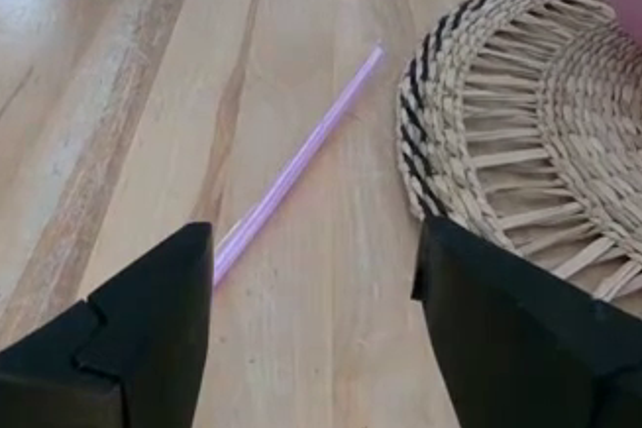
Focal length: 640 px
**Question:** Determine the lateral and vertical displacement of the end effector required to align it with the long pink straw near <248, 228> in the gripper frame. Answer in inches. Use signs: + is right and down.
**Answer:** (-0.4, 2.7)

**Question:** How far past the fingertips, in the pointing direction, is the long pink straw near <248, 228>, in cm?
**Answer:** 13.0

